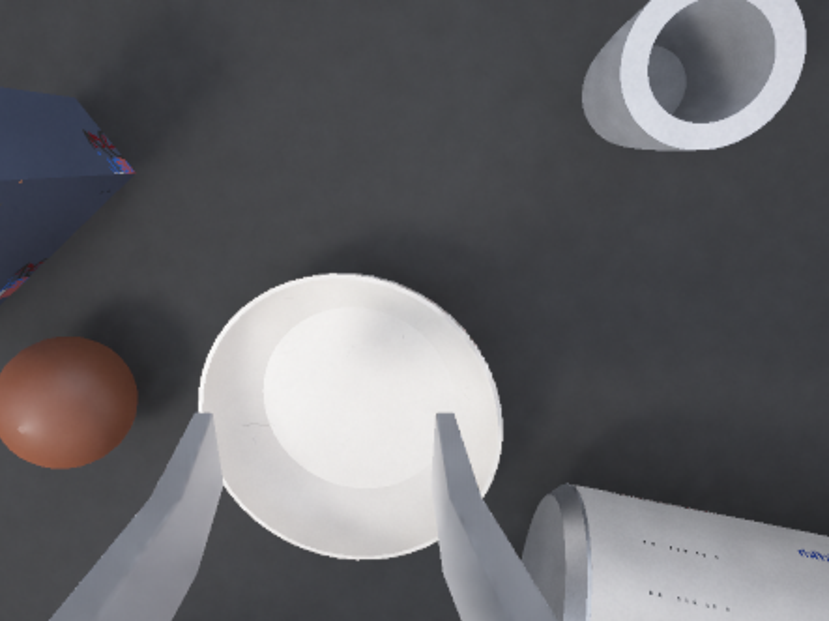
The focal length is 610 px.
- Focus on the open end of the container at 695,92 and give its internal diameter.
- around 22 millimetres
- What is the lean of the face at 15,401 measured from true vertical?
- around 67 deg
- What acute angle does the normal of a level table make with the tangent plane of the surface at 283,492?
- around 40 deg
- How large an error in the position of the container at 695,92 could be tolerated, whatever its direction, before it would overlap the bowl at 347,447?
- around 60 millimetres
